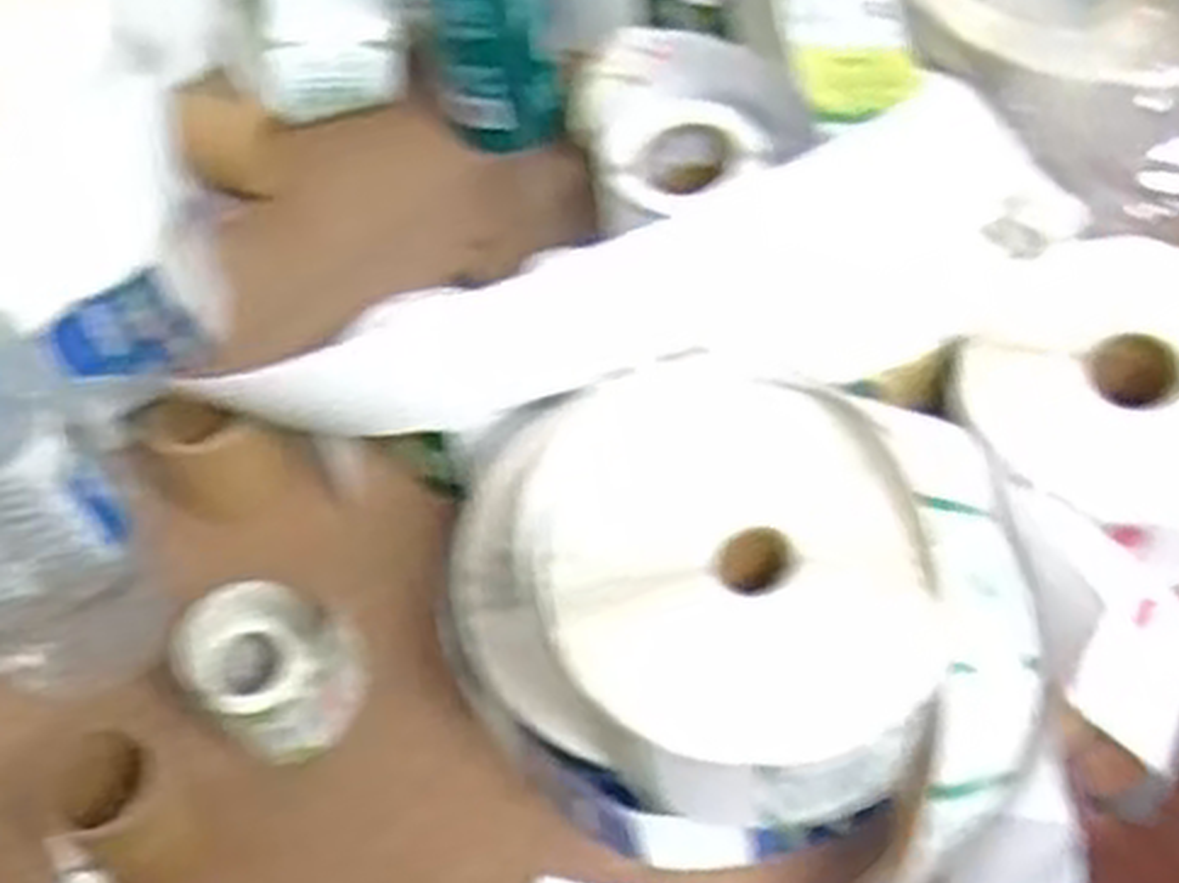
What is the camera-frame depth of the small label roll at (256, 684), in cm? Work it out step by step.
Opposite edges: (190, 605), (350, 726)
Real size across the line of sight ≈ 8.2 cm
Size in pixels = √((350 - 190)² + (726 - 605)²) = 201 px
Focal length ≈ 1590 px
Depth = focal length · real size / size in pixels = 1590 · 8.2 / 201 = 64.9 cm
